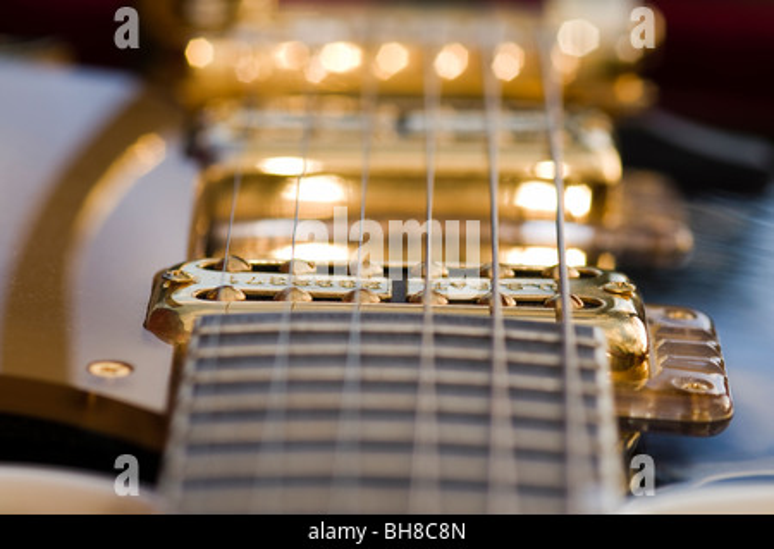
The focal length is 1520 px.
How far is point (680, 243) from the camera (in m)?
0.277
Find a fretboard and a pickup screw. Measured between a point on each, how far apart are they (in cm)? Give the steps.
Fretboard: at (386, 417), depth ≈ 19.4 cm
Pickup screw: at (109, 369), depth ≈ 21.4 cm
Gap across the image ≈ 3.9 cm
Depth gap = 21.4 - 19.4 = 2.0 cm
Distance = √(gap across the image² + depth gap²) = √(3.9² + 2.0²) = 4.4 cm
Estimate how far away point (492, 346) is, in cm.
20.4
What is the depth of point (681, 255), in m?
0.274
